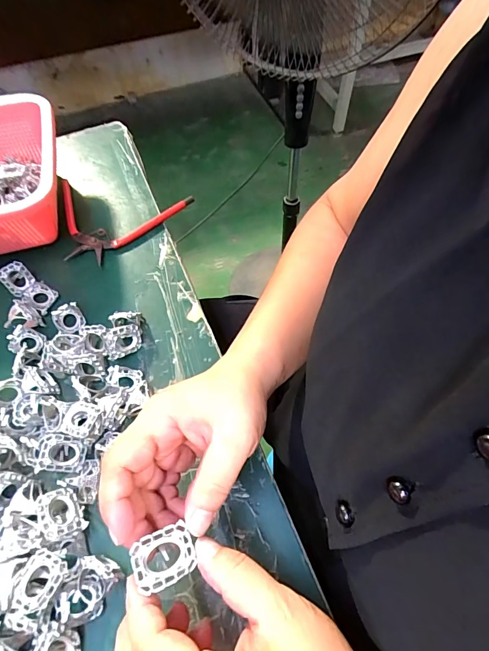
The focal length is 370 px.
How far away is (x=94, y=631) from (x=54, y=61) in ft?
6.43

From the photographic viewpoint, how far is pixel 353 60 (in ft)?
1.91

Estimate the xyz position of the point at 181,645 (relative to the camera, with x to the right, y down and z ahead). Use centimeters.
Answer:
(-2.8, 14.1, 16.1)

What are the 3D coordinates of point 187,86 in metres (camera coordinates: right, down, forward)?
(-0.285, -1.202, 1.847)

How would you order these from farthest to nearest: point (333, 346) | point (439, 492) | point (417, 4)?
point (417, 4) → point (333, 346) → point (439, 492)

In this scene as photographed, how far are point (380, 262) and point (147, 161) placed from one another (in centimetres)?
159.4

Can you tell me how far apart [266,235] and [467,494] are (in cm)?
136.8

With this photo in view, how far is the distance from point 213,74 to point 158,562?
7.358ft

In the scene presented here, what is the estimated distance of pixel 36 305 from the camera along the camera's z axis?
359 millimetres

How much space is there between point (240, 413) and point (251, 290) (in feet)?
3.33

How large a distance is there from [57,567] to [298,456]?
18.0 centimetres

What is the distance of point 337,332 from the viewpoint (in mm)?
212

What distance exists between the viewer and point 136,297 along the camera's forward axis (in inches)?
14.45

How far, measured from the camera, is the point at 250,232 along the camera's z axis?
4.719 ft

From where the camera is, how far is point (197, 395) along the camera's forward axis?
0.726 ft

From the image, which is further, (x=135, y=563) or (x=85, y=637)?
(x=85, y=637)

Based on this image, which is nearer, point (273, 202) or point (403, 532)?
point (403, 532)

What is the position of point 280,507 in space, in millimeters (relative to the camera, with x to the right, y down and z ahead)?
(27, 133, 269)

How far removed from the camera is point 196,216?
58.03 inches

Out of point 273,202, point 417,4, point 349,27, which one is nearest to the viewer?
point 417,4

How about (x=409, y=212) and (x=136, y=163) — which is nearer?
(x=409, y=212)

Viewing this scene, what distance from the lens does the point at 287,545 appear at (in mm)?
255

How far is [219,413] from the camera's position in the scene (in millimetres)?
215
